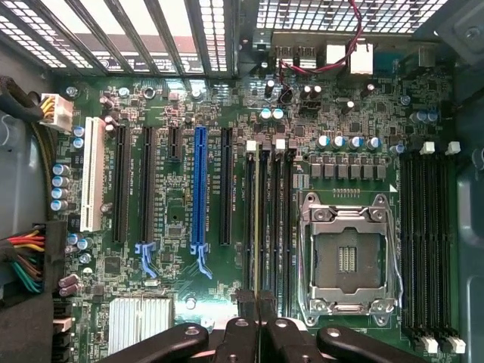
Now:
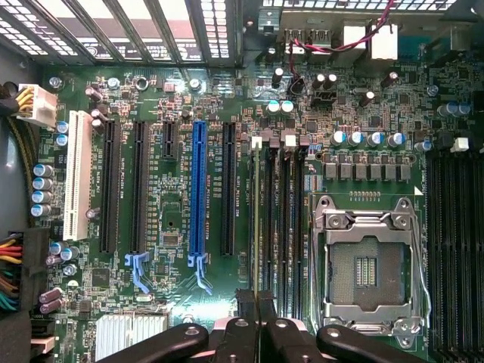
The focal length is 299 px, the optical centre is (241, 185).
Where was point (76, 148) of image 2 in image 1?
[92, 150]
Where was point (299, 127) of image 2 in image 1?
[289, 132]
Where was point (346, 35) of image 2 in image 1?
[329, 52]
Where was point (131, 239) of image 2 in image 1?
[140, 230]
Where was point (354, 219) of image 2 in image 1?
[336, 213]
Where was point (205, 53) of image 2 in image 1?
[205, 66]
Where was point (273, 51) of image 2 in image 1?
[265, 65]
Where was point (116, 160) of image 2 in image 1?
[126, 161]
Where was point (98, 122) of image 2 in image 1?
[111, 127]
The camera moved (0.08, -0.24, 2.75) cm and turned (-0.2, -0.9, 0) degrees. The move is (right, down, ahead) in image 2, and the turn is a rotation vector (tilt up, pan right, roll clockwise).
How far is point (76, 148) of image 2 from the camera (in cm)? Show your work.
Same point in image 1: (92, 150)
Lens distortion: small
With the camera's turn undone = (92, 150) rotated by (0.2, 0.9, 0) degrees = (98, 149)
Disparity in x = 98 - 76 = 22 px
Pixels from centre = 98 - 241 = -143 px
Depth = (focal length * move right - pixels from centre * move ahead) / disparity = (299 * 0.08 - (-143) * 2.75) / 22 = (23.92 - (-393.25)) / 22 = 417.17 / 22 = 19.0 cm
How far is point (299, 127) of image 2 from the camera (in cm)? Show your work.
Same point in image 1: (289, 132)
Lens distortion: small
With the camera's turn undone = (289, 132) rotated by (0.2, 0.9, 0) degrees = (294, 131)
Disparity in x = 294 - 299 = -5 px, too small to triangulate
Estimated depth: about 21.1 cm
